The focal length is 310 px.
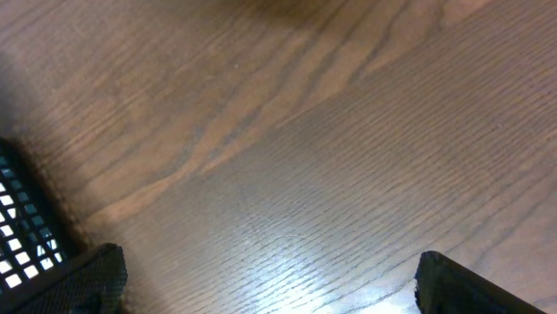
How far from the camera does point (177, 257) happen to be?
0.274 meters

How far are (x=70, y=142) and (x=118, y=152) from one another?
1.89 inches

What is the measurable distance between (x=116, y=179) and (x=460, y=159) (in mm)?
286

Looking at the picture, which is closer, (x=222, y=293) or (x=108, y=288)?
(x=108, y=288)

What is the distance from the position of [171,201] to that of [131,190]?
0.039m

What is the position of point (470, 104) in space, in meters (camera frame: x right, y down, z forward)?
(0.144, -0.039, 0.238)

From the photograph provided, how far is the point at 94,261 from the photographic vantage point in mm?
83

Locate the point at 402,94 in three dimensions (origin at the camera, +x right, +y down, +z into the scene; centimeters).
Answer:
(9.5, -4.8, 24.2)

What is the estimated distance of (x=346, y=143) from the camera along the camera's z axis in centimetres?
24.9

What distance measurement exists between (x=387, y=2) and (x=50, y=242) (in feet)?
1.098

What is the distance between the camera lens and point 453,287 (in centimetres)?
7.9

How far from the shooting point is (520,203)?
24.0 cm

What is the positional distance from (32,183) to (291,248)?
24.0cm

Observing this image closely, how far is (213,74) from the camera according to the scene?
25.6 centimetres

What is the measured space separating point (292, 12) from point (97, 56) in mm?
172

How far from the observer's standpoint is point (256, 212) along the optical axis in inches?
10.33

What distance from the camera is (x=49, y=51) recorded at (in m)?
0.269

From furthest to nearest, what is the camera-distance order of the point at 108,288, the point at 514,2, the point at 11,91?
the point at 11,91 → the point at 514,2 → the point at 108,288

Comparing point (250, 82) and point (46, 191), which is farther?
point (46, 191)

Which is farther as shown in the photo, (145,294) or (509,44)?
(145,294)

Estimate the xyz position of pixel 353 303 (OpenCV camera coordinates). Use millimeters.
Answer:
(62, 122, 261)

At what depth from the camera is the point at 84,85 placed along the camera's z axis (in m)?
0.268

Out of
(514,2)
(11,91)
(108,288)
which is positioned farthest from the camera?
(11,91)
